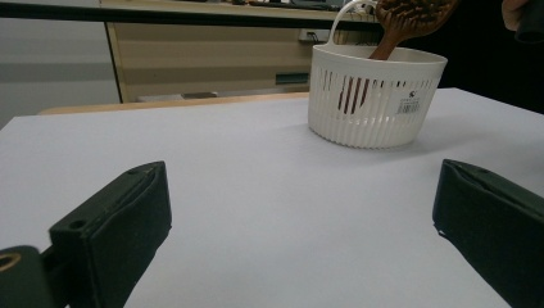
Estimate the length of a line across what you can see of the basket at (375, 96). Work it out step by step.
Real span ≈ 14.4 cm
Edges: (312, 55), (430, 101)
Apparent span = √((430 − 312)² + (101 − 55)²) = 127 px
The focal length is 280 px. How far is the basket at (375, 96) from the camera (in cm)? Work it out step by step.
Depth = focal length × real span / apparent span = 280 × 14.4 / 127 = 31.7 cm
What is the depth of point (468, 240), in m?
0.077
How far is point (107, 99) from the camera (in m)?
1.263
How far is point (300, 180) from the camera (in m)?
0.265
